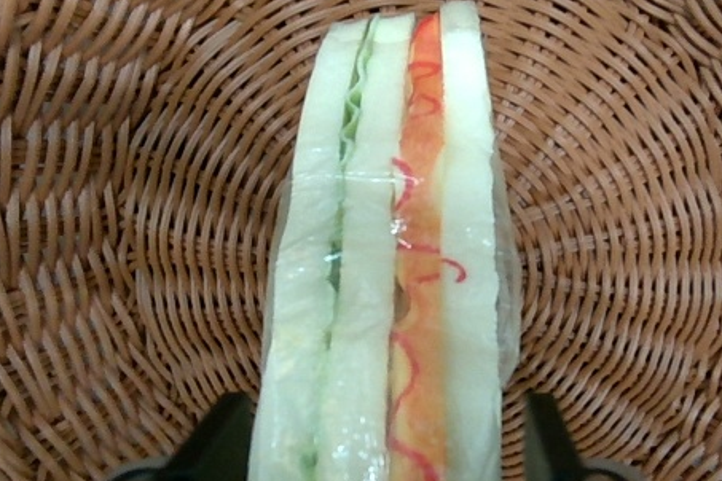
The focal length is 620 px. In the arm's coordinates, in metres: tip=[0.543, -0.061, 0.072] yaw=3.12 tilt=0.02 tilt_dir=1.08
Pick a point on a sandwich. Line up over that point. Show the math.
Sandwich: pixel (404, 260)
Where the gripper would land: (392, 416)
Error right in the image ≈ 0.005 m
Error up in the image ≈ 0.048 m
Image right, in the arm's axes = (cos(yaw), sin(yaw)) = (cos(3.12), sin(3.12)) = (-1.000, 0.022)
Image up, in the arm's axes = (-sin(yaw), cos(yaw)) = (-0.022, -1.000)
Move = error right × image right + error up × image up = 0.005 × (-1.000, 0.022) + 0.048 × (-0.022, -1.000) = (-0.006, -0.048) m
Target = tip + move = (0.543, -0.061) + (-0.006, -0.048) = (0.537, -0.109) m
Distance to move = √((-0.006)² + (-0.048)²) = 0.048 m
Already lined up (within 0.02 m)? 0.048 ≥ 0.02, so no
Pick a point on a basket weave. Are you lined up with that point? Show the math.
Basket weave: pixel (689, 147)
Where the gripper would land: (392, 416)
Error right in the image ≈ 0.096 m
Error up in the image ≈ 0.066 m
Image right, in the arm's axes = (cos(yaw), sin(yaw)) = (cos(3.12), sin(3.12)) = (-1.000, 0.022)
Image up, in the arm's axes = (-sin(yaw), cos(yaw)) = (-0.022, -1.000)
Move = error right × image right + error up × image up = 0.096 × (-1.000, 0.022) + 0.066 × (-0.022, -1.000) = (-0.097, -0.064) m
Target = tip + move = (0.543, -0.061) + (-0.097, -0.064) = (0.446, -0.125) m
Distance to move = √((-0.097)² + (-0.064)²) = 0.116 m
Lined up (within 0.02 m)? 0.116 ≥ 0.02, so no
